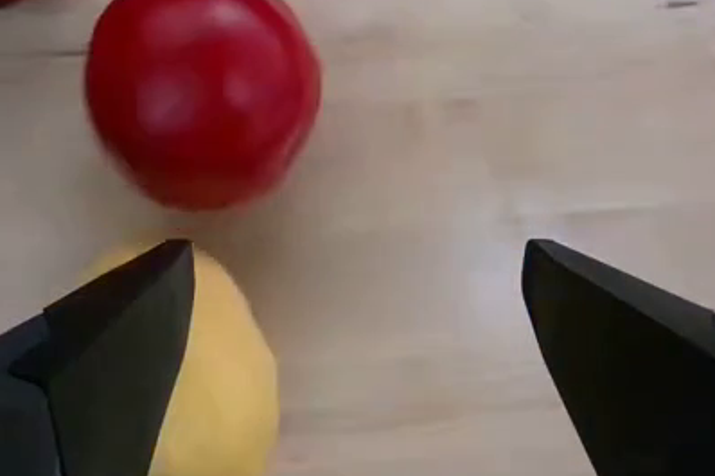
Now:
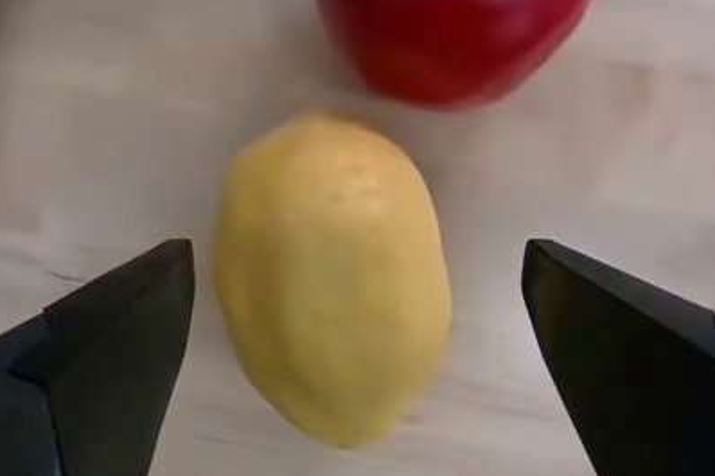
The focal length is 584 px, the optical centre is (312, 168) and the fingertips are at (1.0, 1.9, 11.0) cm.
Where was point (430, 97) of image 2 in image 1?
[216, 203]
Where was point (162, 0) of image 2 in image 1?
out of view
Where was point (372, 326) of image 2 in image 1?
[201, 419]
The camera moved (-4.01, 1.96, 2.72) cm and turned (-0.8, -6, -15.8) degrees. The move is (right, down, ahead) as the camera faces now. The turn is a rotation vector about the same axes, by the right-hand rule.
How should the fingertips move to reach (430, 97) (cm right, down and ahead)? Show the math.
Match in image 1: (216, 203)
Lens distortion: small
Without the rotation = (216, 203) rotated by (0.8, 6, 15.8) degrees = (273, 176)
Disparity in x = 273 - 430 = -157 px
Pixels from centre = 273 - 312 = -39 px
Depth = (focal length * move right - pixels from centre * move ahead) / disparity = (584 * (-4.01) - (-39) * 2.72) / (-157) = (-2341.84 - (-106.08)) / (-157) = -2235.76 / (-157) = 14.2 cm
Right of the camera = (x - centre x) * depth / focal length = (430 - 312) * 14.2 / 584 = 2.9 cm
Down from the camera = (y - centre y) * depth / focal length = (97 - 168) * 14.2 / 584 = -1.7 cm
Offset = (right, down, depth) - fingertips = (2.9, -1.7, 14.2) - (1.0, 1.9, 11.0) = (1.9, -3.6, 3.2) cm
Between the fingers? no
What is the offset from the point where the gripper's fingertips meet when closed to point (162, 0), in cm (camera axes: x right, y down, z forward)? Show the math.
Match in image 1: out of view, so can't triangulate
Depth by eye ~ 18.2 cm
Right of the camera = (x - centre x) * depth / focal length = (162 - 312) * 18.2 / 584 = -4.7 cm
Down from the camera = (y - centre y) * depth / focal length = (0 - 168) * 18.2 / 584 = -5.2 cm
Offset = (right, down, depth) - fingertips = (-4.7, -5.2, 18.2) - (1.0, 1.9, 11.0) = (-5.7, -7.1, 7.2) cm
Between the fingers? no
